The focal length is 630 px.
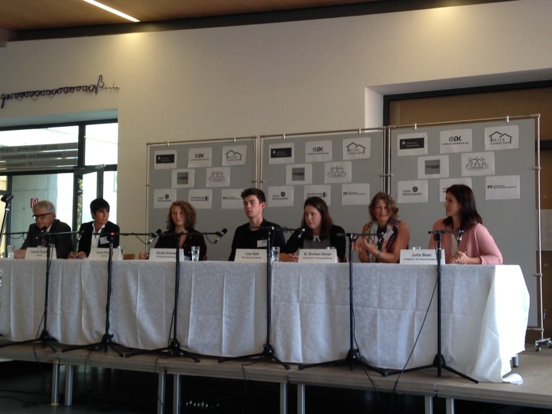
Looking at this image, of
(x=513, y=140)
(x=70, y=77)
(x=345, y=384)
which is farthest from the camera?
(x=70, y=77)

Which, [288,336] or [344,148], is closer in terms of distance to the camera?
[288,336]

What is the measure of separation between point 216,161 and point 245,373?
298cm

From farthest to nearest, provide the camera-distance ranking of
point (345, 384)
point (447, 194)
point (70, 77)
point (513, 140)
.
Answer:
point (70, 77)
point (513, 140)
point (447, 194)
point (345, 384)

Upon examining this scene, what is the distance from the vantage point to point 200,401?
367cm

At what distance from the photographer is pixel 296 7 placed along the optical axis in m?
6.07

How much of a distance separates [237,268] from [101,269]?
0.94 m

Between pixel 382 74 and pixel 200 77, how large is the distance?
1925mm

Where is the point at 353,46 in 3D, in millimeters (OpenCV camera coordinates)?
(726, -1494, 5855)

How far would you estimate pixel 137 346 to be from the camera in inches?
148

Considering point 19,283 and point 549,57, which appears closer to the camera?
point 19,283

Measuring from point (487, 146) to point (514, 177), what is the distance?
1.05 ft

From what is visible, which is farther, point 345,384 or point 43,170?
point 43,170

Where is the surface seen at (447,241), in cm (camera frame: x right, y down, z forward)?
(102, 20, 375)

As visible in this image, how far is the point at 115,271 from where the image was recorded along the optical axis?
387 centimetres

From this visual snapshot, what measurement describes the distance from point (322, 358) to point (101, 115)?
16.1ft

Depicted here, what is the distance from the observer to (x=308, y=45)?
605cm

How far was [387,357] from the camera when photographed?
10.4ft

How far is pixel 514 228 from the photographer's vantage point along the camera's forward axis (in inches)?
190

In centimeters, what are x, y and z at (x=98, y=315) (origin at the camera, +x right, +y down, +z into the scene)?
(-110, 67, 388)

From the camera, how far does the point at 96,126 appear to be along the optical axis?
24.7ft

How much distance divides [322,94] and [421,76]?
0.94 m

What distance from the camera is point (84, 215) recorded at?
7.54 meters
